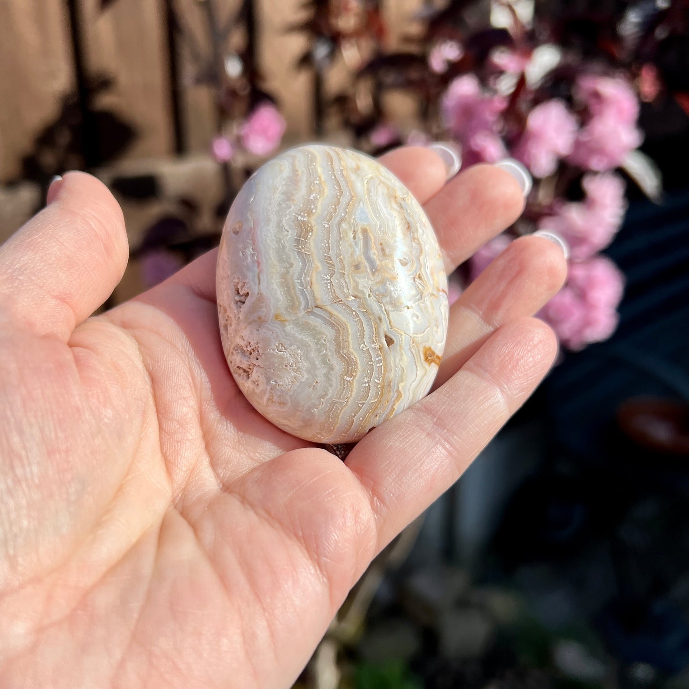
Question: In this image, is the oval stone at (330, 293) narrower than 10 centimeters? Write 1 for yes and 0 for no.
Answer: 1

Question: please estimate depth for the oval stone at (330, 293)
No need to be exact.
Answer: around 8 inches

